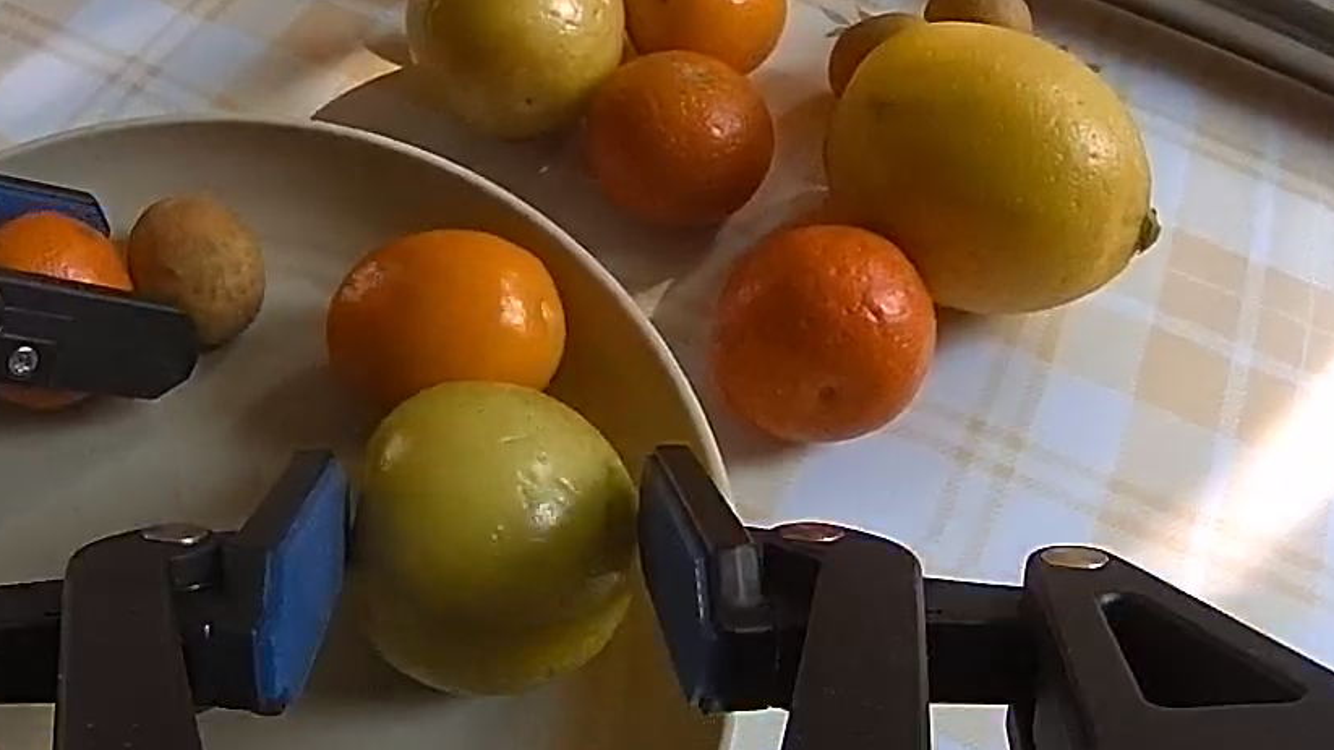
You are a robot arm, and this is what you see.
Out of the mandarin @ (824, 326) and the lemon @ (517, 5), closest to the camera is the mandarin.
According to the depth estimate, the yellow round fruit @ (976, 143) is 0.199 m from the camera.
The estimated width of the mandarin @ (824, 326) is 0.039 m.
